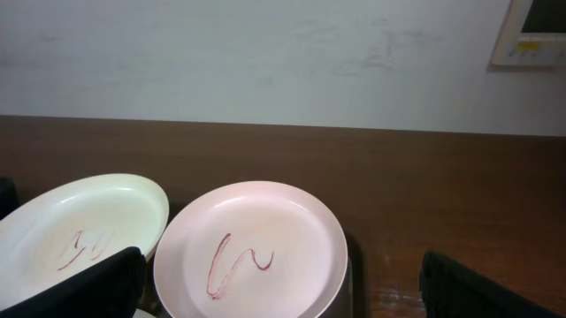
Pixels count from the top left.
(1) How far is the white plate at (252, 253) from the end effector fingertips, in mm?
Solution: 209 millimeters
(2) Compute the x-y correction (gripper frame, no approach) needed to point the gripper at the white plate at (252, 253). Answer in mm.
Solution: left 29 millimeters, down 139 millimeters
